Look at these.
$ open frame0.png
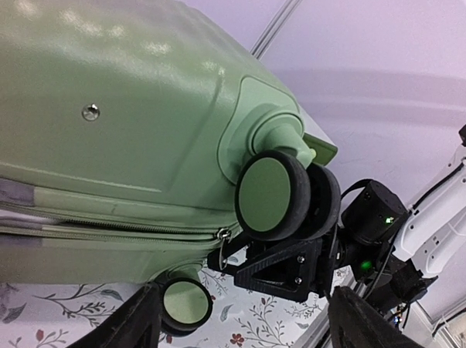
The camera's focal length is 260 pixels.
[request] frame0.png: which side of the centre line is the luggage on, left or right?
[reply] left
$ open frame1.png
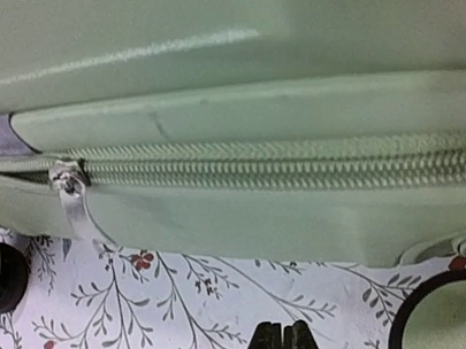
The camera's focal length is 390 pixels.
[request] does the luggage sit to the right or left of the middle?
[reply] right
